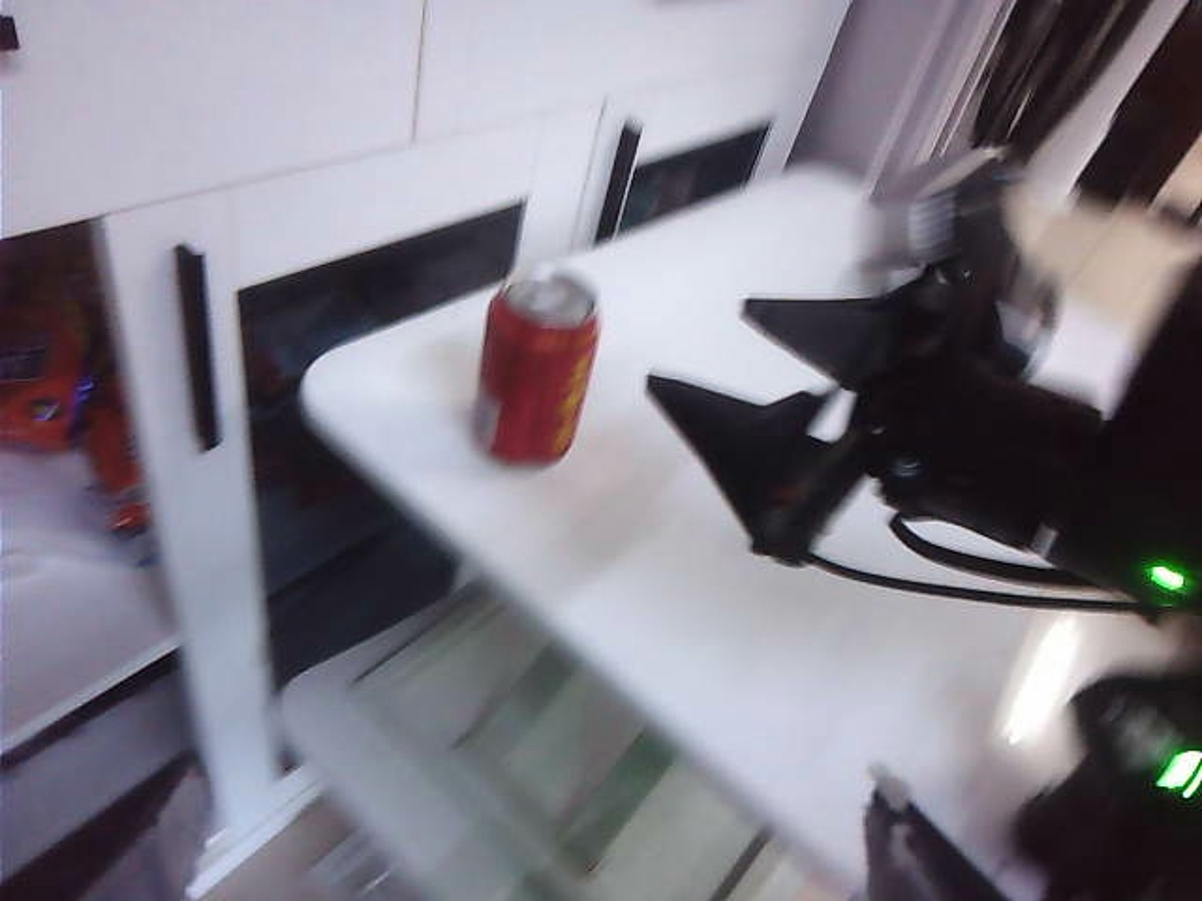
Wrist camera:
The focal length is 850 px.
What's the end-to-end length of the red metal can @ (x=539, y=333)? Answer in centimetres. 11.4
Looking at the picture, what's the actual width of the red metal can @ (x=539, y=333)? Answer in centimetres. 6.0
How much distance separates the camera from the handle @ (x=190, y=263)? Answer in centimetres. 47.6
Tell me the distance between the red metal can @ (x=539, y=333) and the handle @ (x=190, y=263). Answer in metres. 0.200
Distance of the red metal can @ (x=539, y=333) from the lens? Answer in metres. 0.456
